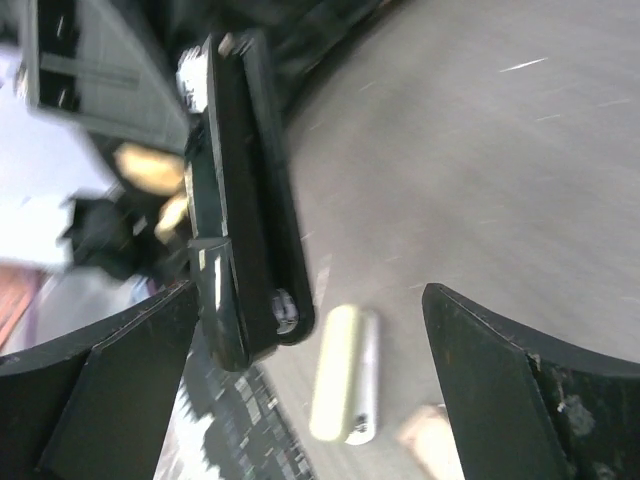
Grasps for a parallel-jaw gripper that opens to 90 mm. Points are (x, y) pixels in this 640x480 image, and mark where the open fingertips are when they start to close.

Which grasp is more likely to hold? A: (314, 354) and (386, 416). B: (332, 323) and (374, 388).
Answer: A

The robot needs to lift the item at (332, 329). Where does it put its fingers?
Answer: [[317, 367], [386, 375]]

